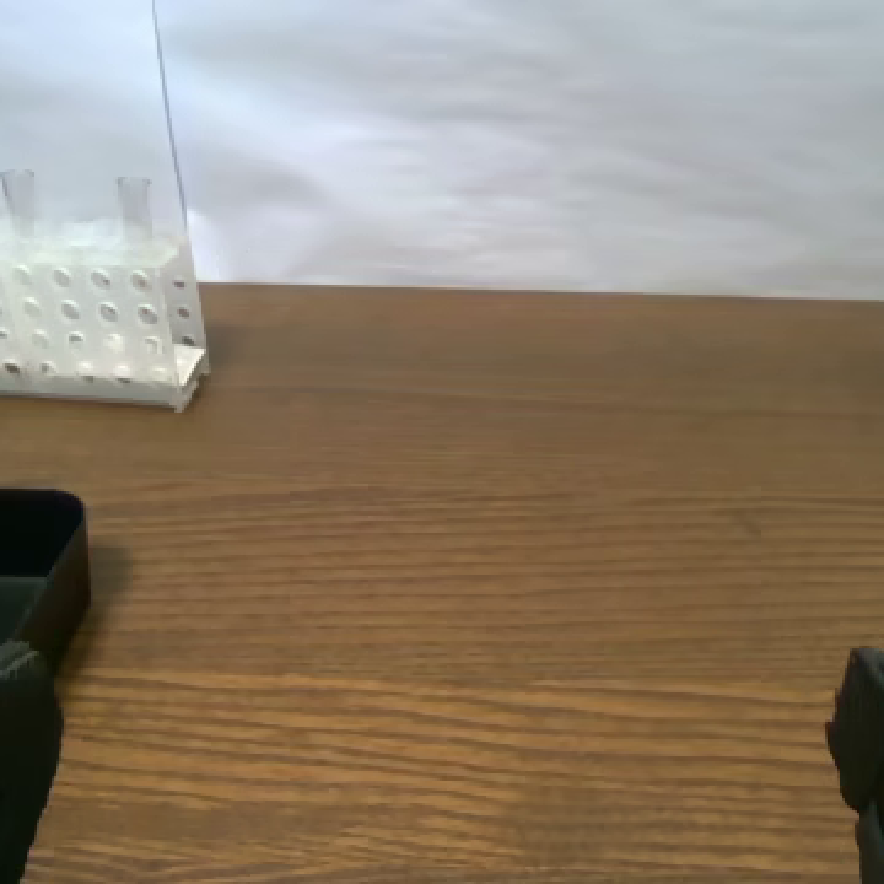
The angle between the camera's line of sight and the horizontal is 34 deg.
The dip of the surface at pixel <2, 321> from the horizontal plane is 89 deg.
